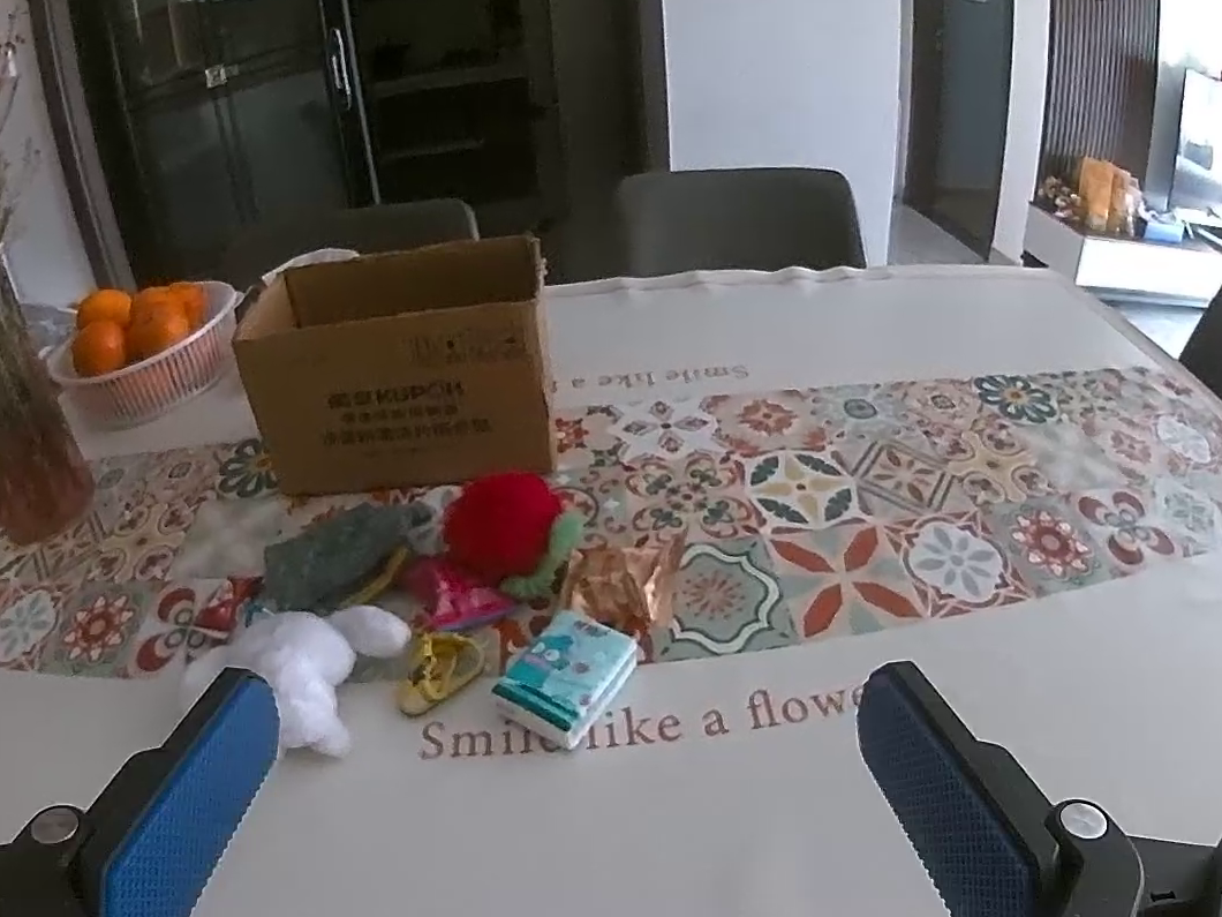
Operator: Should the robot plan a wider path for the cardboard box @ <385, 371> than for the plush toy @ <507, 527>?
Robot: Yes
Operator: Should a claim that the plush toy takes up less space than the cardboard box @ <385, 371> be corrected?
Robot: No
